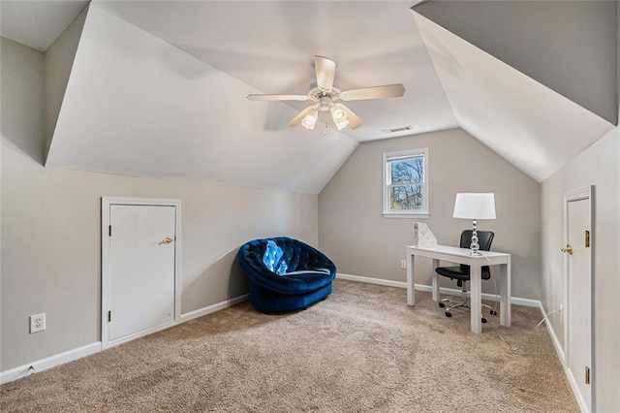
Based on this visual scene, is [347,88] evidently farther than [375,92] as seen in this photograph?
Yes

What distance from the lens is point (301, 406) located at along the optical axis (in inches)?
71.6

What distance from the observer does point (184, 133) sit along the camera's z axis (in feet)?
9.23

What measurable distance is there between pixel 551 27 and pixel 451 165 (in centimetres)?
310

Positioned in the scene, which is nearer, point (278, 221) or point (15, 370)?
point (15, 370)

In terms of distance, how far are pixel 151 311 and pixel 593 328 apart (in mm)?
3440

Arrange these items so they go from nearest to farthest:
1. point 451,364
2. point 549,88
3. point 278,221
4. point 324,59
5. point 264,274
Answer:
point 549,88
point 324,59
point 451,364
point 264,274
point 278,221

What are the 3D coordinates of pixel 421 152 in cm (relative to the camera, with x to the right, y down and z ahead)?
(173, -83, 450)

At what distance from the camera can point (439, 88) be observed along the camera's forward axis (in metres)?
2.80

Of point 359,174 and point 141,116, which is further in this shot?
point 359,174

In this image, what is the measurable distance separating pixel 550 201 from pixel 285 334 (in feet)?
9.66

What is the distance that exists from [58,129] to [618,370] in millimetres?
3532

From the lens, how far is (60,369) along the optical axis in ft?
7.32

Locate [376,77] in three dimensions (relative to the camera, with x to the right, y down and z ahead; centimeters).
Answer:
(58, -114, 257)

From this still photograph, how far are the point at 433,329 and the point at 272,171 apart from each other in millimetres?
2778

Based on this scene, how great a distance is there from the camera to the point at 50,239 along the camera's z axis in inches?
89.7

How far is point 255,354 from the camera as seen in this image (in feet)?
8.12

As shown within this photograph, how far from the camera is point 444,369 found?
224 cm

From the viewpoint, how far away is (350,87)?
2777mm

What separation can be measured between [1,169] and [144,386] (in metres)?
1.83

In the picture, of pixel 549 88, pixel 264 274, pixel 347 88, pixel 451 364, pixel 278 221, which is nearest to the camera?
pixel 549 88

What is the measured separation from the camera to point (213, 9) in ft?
5.62

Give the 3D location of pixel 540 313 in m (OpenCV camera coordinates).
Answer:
(2.68, 1.25, 3.39)
